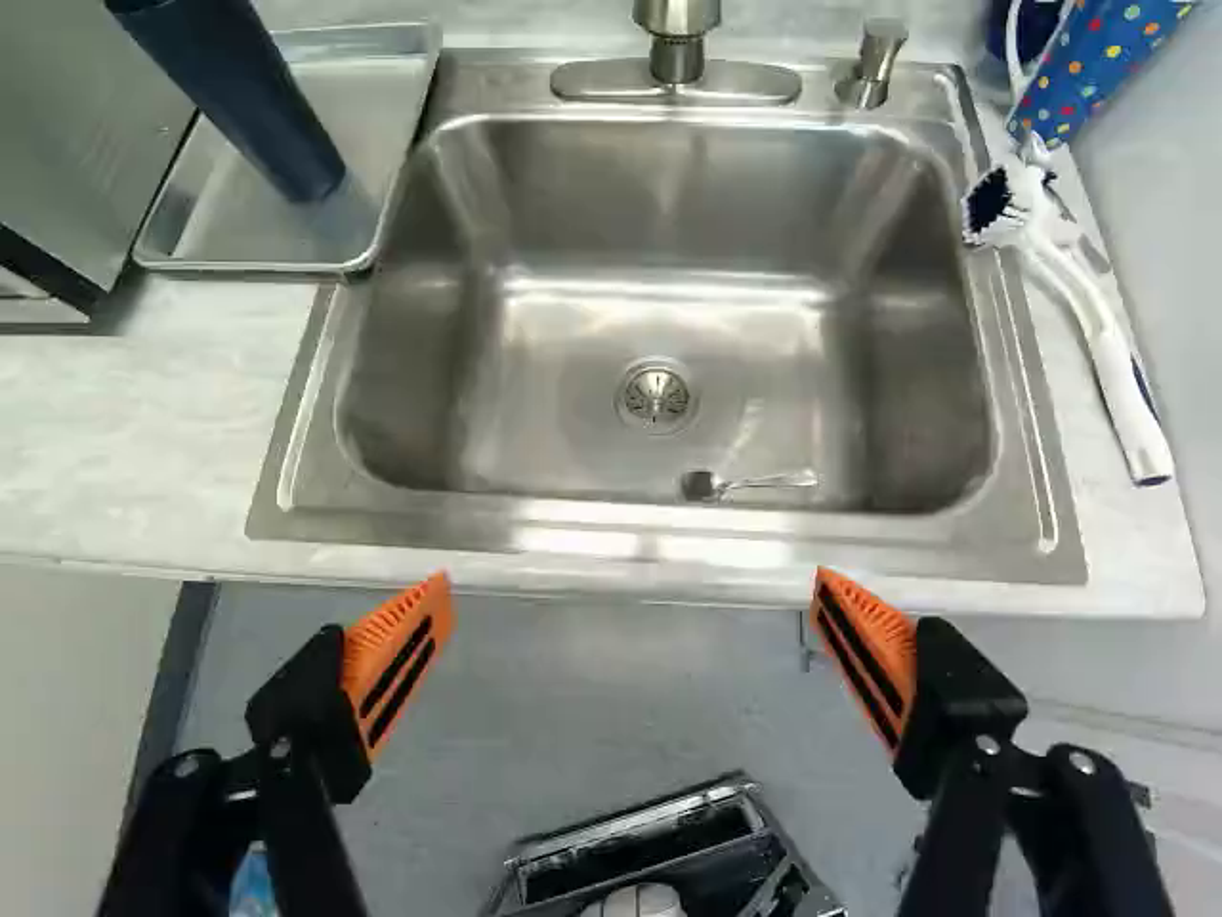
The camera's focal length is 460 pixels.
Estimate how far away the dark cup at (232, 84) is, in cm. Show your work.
Actual span ≈ 7.7 cm
Edges: (202, 113), (276, 43)
Span in the image = √((276 − 202)² + (113 − 43)²) = 102 px
Depth = focal length × actual span ÷ span in the image = 460 × 7.7 ÷ 102 = 34.7 cm
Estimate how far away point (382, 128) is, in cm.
45.2
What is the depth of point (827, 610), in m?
0.170
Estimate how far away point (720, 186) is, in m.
0.515
